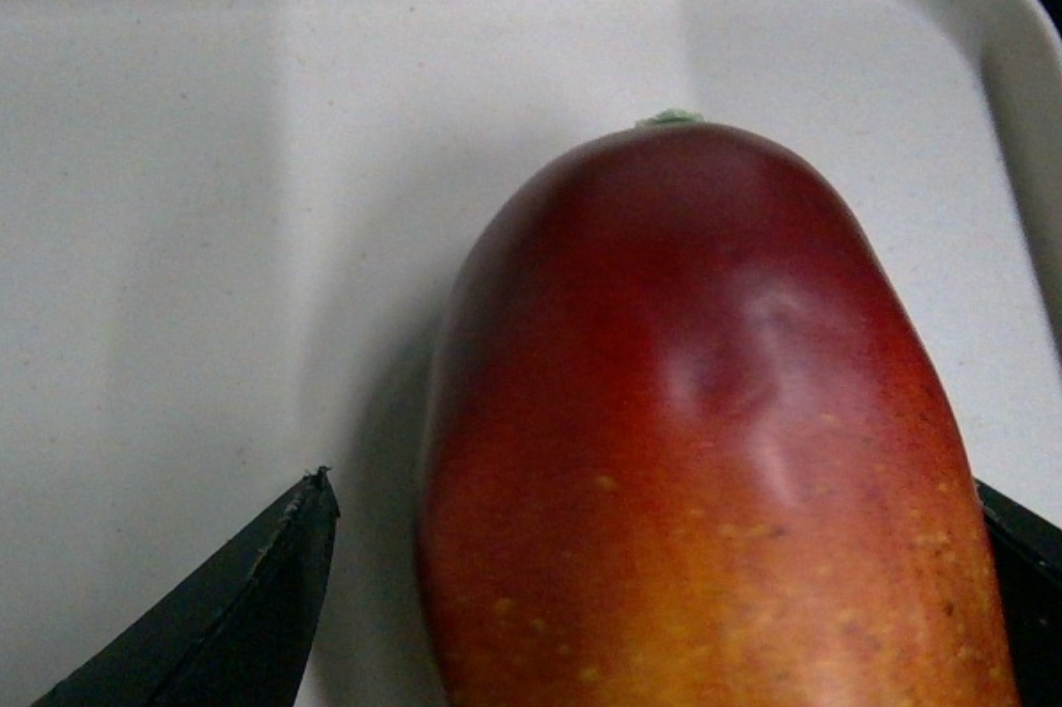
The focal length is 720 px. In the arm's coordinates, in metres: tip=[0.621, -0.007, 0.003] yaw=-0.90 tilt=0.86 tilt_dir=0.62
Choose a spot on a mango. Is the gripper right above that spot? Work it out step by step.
Mango: at (701, 447)
Going straight down, the gripper lands at: (618, 482)
Offset right in the picture ≈ 0.002 m
Offset up in the picture ≈ -0.001 m
Picture right, in the arm's axes = (cos(yaw), sin(yaw)) = (cos(-0.90), sin(-0.90)) = (0.622, -0.783)
Picture up, in the arm's axes = (-sin(yaw), cos(yaw)) = (0.783, 0.622)
Move = offset right × picture right + offset up × picture up = 0.002 × (0.622, -0.783) + (-0.001) × (0.783, 0.622) = (0.000, -0.002) m
Target = tip + move = (0.621, -0.007) + (0.000, -0.002) = (0.621, -0.009) m
Distance to move = √(0.000² + (-0.002)²) = 0.002 m
Lined up (within 0.02 m)? 0.002 < 0.02, so yes
